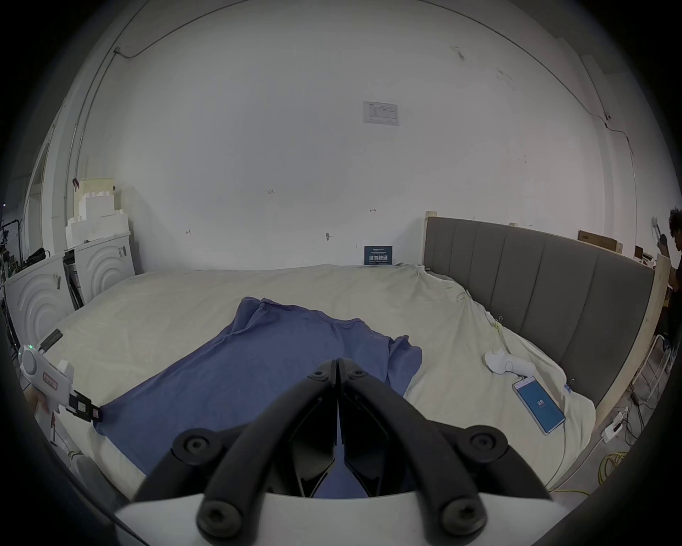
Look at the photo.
How far away does the surface at x=315, y=309 sit from the point where this was shot (cm)?
The camera is 65.0 cm from the surface at x=315, y=309.
Give me the depth of the surface at x=265, y=170. (Unit: cm)
It's about 104.6 cm away.
Is the surface at x=382, y=346 nearer than 26 cm to the camera or not?
No.
Find the depth of the surface at x=216, y=169. (Unit: cm)
101.3 cm.
Let me know the depth of the surface at x=313, y=271. (Unit: cm)
The depth is 107.0 cm.
What's the camera depth reading for the surface at x=383, y=98 (cm)?
About 93.3 cm from the camera.
how about the surface at x=274, y=247, is it farther than 200 cm from the camera
No.
